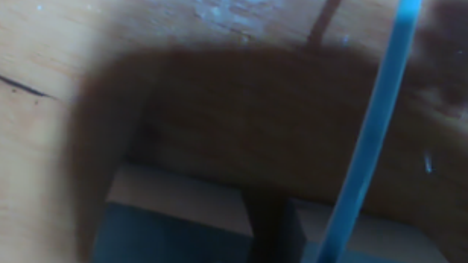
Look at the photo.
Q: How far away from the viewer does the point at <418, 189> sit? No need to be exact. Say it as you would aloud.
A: Twenty-seven centimetres
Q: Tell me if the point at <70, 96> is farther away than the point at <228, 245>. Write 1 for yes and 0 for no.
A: 1
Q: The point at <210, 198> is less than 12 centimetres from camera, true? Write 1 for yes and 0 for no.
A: 0
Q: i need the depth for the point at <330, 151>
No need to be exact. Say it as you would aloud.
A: Twenty-seven centimetres
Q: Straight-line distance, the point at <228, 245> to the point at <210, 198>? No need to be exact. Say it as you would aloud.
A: Three centimetres
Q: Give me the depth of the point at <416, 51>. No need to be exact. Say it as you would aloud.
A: Twenty-six centimetres
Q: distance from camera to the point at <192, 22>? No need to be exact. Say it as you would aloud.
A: Twenty-six centimetres
